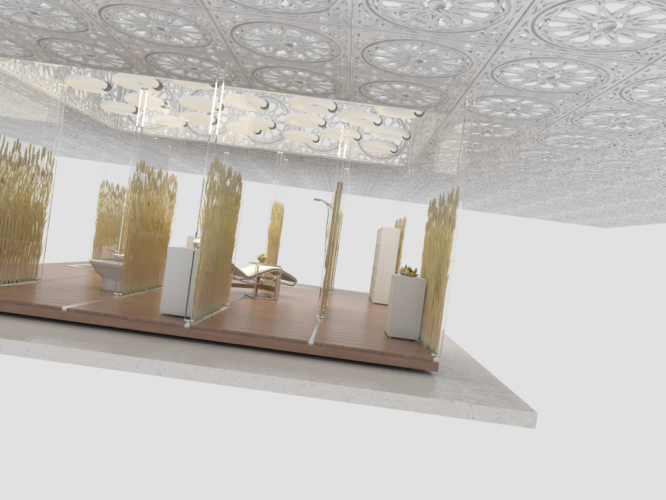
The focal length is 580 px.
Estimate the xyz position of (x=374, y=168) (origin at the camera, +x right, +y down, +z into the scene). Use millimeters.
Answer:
(919, -1789, 12638)

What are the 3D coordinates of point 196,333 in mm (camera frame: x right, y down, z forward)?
(-1355, 827, 5709)

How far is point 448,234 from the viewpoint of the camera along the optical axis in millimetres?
5697

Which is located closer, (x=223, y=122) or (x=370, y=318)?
(x=223, y=122)

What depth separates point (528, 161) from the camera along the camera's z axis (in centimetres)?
958

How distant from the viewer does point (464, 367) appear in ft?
20.9

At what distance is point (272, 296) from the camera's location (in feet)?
31.9

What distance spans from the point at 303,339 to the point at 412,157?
6.59m

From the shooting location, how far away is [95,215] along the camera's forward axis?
472 inches

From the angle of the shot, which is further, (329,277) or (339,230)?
(339,230)

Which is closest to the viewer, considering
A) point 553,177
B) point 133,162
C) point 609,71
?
point 609,71

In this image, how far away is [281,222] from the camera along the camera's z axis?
12204mm

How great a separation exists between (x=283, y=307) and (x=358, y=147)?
16.3 ft

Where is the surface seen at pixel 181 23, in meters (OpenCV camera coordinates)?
(-1.39, -2.08, 5.29)

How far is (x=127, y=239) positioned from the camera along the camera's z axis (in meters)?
7.11

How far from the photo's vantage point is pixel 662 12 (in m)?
3.84

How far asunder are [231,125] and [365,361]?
2937mm

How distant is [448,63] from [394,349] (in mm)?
2838

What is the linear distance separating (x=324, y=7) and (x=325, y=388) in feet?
9.98

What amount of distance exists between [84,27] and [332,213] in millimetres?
3722

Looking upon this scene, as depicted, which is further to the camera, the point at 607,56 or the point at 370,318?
the point at 370,318

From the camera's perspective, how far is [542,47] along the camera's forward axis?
4707 mm

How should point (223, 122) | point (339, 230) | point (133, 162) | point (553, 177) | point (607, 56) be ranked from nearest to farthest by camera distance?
point (607, 56)
point (223, 122)
point (133, 162)
point (553, 177)
point (339, 230)
